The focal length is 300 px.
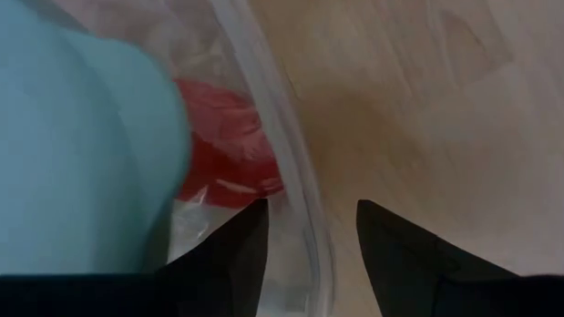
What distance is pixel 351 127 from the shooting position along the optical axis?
0.406 feet

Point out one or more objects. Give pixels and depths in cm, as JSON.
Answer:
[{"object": "red bandage", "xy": [225, 144], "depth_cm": 12.9}]

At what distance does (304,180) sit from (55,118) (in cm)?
12.2

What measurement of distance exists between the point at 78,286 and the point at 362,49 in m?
0.116

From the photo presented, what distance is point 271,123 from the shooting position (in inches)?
5.02

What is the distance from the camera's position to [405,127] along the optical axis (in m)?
0.119

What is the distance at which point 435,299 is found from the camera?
60 mm

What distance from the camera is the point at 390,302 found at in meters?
0.079

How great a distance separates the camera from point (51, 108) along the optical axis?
141 mm

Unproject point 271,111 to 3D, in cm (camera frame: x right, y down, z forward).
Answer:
(-0.5, -2.0, 12.7)

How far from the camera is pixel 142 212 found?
0.133 metres

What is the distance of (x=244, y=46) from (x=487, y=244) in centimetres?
13.0

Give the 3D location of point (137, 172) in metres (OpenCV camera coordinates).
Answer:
(-0.065, 0.006, 0.132)

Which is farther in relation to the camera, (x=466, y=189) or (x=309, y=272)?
(x=309, y=272)

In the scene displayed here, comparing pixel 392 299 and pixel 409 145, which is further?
pixel 409 145

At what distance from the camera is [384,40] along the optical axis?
116mm

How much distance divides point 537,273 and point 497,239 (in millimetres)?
21

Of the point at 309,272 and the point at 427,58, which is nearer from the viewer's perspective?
the point at 427,58
